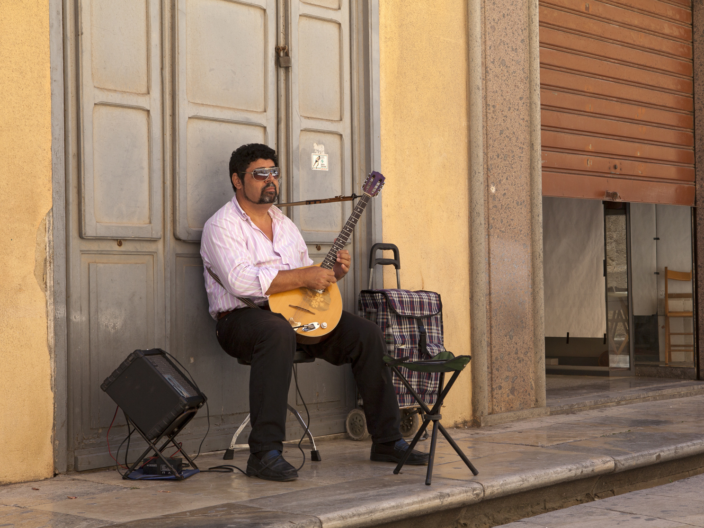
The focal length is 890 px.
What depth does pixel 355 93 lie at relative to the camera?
5.54 m

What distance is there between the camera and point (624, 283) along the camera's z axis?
9375 millimetres

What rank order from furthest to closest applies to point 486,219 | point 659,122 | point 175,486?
point 659,122 > point 486,219 > point 175,486

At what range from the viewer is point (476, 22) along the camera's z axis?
20.0 ft

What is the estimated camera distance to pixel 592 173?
7.24 meters

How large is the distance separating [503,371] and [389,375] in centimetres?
191

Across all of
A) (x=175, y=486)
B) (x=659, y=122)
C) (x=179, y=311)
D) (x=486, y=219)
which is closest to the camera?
(x=175, y=486)

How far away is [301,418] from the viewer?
15.6ft

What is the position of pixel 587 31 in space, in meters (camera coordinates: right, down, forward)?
(1.95, -1.92, 7.30)

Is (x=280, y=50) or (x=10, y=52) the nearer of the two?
(x=10, y=52)

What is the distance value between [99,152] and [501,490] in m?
2.48

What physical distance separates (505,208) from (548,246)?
367 centimetres

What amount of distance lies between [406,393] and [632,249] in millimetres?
5046

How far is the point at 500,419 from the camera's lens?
19.9 ft

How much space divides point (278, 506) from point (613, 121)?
17.3ft

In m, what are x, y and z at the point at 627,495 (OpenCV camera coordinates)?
(1.43, 1.20, 4.58)

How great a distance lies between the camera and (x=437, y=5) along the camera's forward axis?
5915 mm

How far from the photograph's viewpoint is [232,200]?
462 centimetres

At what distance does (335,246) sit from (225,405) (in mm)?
1109

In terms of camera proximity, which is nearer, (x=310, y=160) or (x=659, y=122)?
(x=310, y=160)

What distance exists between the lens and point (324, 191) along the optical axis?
5.36 metres

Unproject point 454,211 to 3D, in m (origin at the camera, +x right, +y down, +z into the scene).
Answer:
(0.69, -0.36, 6.00)

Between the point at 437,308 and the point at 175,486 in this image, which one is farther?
the point at 437,308
